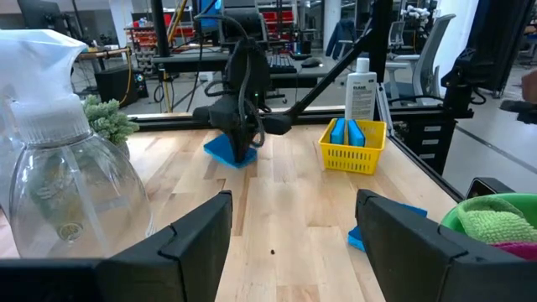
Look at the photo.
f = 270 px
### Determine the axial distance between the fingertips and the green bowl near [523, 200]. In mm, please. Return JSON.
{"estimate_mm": 74}

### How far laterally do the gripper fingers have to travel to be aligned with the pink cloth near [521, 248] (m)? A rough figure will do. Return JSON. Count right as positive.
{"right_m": 0.12}

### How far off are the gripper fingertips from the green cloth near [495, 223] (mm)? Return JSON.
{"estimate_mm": 120}

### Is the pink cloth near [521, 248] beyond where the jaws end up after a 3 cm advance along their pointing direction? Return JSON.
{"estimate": false}

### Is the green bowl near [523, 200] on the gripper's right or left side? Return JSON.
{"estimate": "right"}

